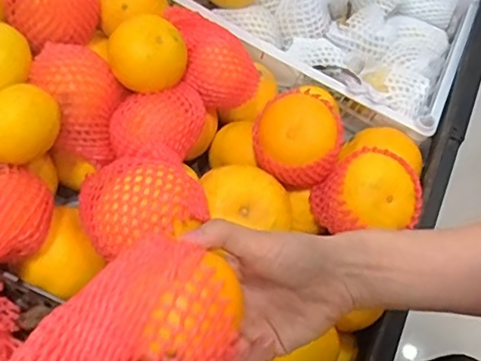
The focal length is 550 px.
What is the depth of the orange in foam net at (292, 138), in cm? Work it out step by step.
Endpoints: (298, 88), (298, 189)
Real span ≈ 9.7 cm
Span in pixels = 189 − 88 = 101 px
Depth = focal length × real span / span in pixels = 550 × 9.7 / 101 = 52.8 cm
